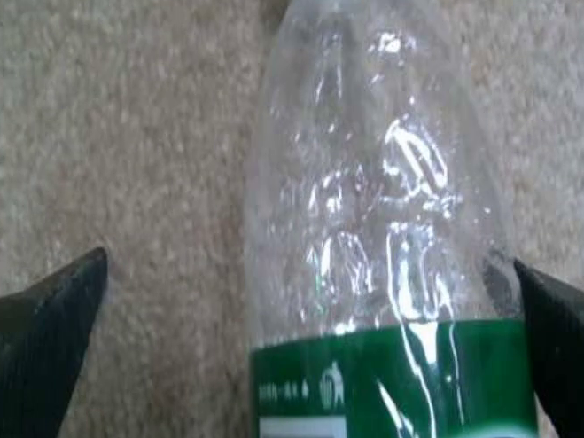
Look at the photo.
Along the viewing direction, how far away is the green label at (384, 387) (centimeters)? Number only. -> 8.3
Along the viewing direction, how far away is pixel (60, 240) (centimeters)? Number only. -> 12.1
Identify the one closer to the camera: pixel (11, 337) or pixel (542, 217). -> pixel (11, 337)
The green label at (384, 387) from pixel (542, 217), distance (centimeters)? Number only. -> 11.9
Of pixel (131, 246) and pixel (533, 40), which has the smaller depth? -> pixel (131, 246)
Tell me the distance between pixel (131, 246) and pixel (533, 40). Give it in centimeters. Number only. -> 16.5
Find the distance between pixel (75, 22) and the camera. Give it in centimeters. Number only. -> 13.1
